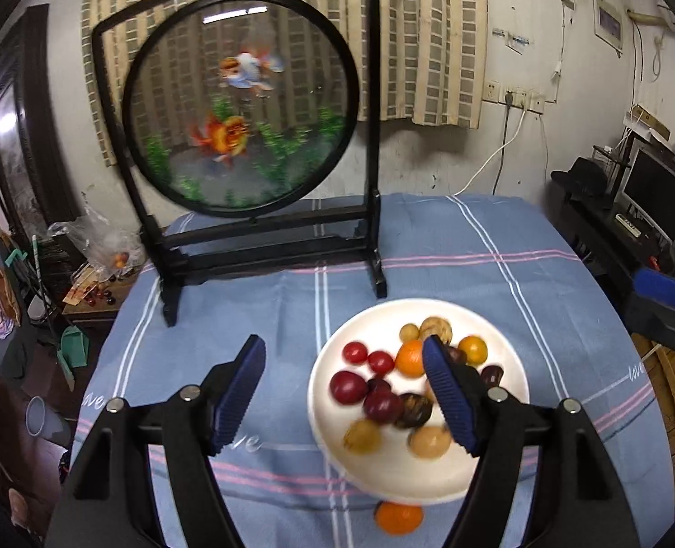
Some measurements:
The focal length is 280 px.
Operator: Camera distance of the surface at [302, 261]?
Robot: 43 cm
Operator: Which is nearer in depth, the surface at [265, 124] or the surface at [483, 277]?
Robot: the surface at [265, 124]
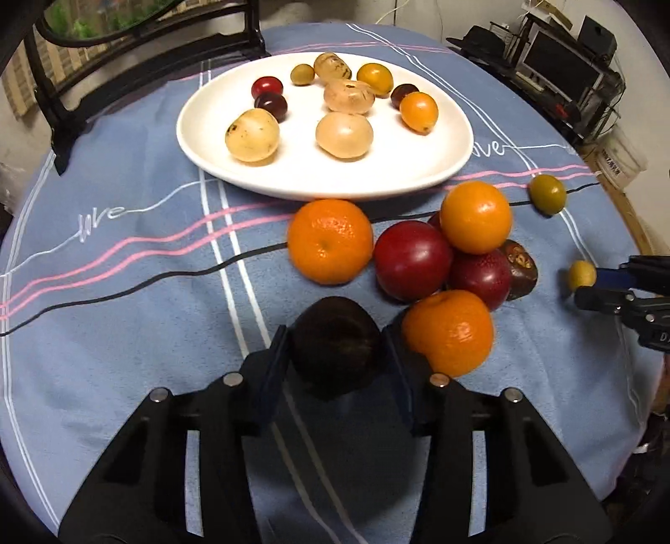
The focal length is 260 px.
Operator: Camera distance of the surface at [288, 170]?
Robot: 17 cm
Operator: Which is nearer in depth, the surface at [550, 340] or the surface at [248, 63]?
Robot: the surface at [550, 340]
